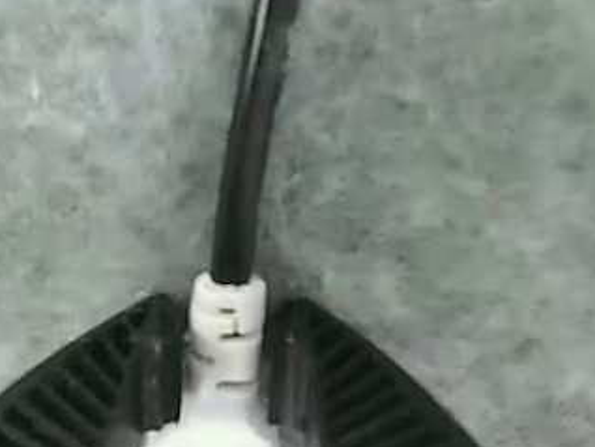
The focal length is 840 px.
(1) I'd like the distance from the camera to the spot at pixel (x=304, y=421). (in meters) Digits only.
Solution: 0.107
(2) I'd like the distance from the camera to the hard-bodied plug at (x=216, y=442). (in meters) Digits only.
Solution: 0.123
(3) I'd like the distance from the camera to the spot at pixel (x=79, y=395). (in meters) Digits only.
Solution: 0.102
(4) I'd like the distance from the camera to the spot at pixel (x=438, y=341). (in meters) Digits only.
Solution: 0.124
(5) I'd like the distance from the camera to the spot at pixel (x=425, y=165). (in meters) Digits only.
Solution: 0.111
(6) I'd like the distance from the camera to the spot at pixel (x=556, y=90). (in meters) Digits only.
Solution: 0.106
